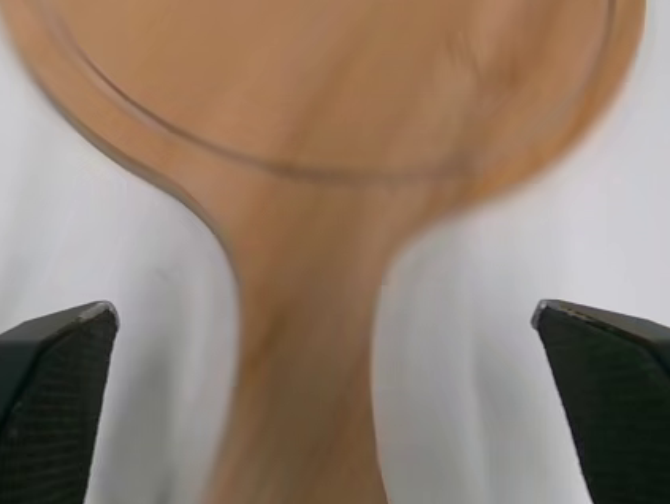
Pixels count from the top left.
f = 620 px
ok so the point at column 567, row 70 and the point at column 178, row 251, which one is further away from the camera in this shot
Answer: The point at column 567, row 70
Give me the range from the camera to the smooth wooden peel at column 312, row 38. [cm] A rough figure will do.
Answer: 16 centimetres
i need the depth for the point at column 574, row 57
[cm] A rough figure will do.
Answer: 18 centimetres
